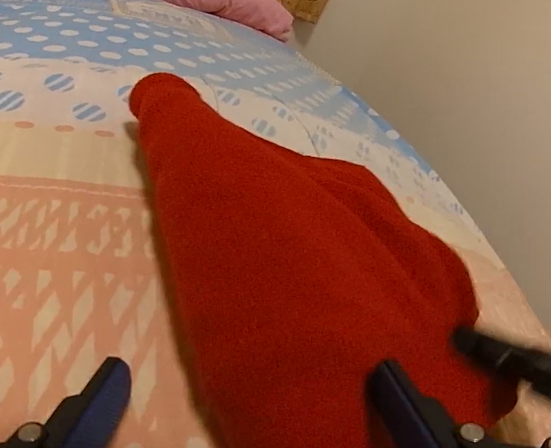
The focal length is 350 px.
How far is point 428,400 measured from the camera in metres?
0.08

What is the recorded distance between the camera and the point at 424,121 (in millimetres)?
1440

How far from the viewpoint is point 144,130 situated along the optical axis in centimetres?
20.8

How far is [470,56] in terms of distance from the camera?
120.5 cm

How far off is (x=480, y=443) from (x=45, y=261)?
17.7cm

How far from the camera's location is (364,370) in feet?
0.35

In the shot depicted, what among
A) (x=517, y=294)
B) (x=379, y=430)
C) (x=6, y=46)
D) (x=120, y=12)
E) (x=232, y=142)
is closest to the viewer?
(x=379, y=430)

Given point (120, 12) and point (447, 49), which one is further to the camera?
point (447, 49)

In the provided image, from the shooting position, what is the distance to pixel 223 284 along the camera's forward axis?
0.414 ft

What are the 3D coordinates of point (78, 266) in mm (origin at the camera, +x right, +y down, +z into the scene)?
(-91, 18, 139)

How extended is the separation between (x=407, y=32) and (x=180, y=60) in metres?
1.53

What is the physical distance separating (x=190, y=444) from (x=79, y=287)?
83 millimetres

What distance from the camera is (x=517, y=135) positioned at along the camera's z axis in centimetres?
105.8

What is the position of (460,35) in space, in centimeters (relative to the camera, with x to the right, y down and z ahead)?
(85.4, -89.0, 122.9)

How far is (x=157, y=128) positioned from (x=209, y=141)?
1.84 inches

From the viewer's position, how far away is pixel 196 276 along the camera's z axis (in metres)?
0.13

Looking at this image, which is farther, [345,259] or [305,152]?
[305,152]

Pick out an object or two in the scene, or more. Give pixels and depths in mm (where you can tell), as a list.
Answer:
- beige wall (509,54)
- red knitted garment (286,251): 131 mm
